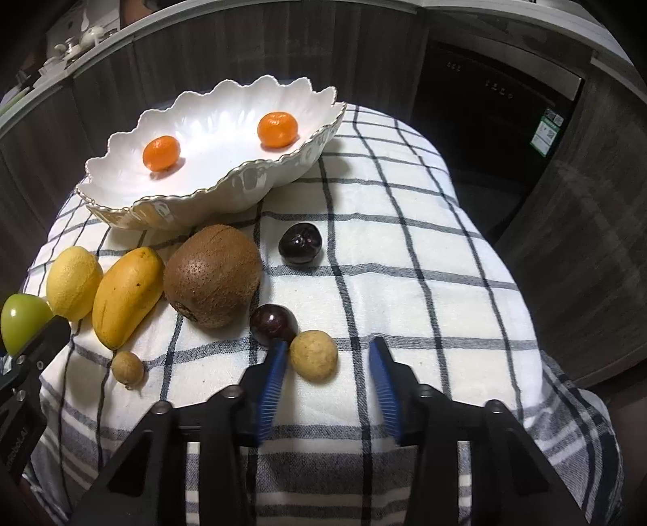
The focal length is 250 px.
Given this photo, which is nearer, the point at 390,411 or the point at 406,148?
the point at 390,411

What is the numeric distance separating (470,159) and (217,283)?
0.66 m

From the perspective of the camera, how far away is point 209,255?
0.12 m

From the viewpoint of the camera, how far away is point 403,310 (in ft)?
0.52

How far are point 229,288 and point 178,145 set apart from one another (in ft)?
0.72

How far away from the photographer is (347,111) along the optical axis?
33.9 cm

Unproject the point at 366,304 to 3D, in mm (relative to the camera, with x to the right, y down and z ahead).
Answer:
(25, 16, 159)

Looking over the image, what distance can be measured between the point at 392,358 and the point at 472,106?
2.146 ft

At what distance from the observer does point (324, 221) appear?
0.650 ft

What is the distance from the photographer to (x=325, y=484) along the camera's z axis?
3.89 inches

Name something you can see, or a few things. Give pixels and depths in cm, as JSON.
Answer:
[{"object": "smaller longan", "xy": [127, 367], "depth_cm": 10.6}, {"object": "dark round fruit", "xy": [273, 324], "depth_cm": 12.8}, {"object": "mango", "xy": [125, 297], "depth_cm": 12.0}, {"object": "tan longan", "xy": [313, 355], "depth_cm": 12.0}, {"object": "kiwi", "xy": [212, 275], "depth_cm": 11.7}]

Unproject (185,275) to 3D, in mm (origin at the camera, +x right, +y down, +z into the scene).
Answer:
(-73, -2, 114)

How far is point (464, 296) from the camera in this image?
0.17m

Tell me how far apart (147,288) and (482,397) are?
0.748 ft

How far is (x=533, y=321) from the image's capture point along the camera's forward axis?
33.2 cm

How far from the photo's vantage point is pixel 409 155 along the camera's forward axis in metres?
0.27

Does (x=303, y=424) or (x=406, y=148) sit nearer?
(x=303, y=424)

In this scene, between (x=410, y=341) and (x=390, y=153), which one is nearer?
(x=410, y=341)
